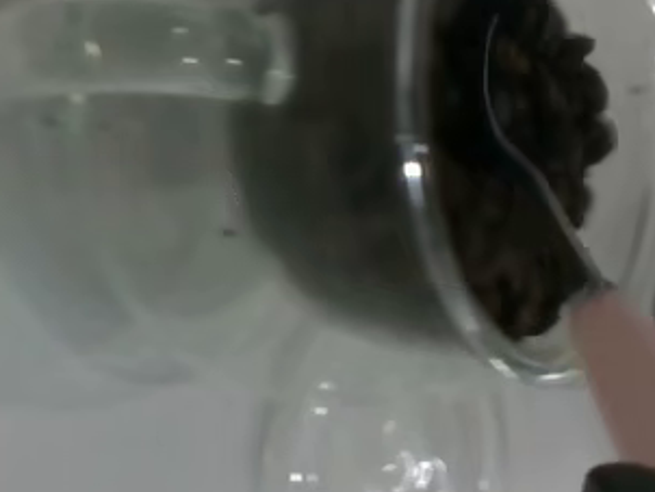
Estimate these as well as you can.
Query: From where this photo was taken, how far away is point (187, 20)?
Result: 19.0 centimeters
Query: What distance separates point (202, 217) from the camera?
Result: 26.7 centimeters
Query: What's the as-the-crow-flies distance from point (9, 343) to point (202, 217)?
Result: 5.4 centimeters
Query: How far is point (24, 222) from me, looking through this camera?
Result: 23.2 centimeters
Query: Find the real distance, not the image one, between point (352, 360) and point (556, 291).
Result: 9.8 centimeters
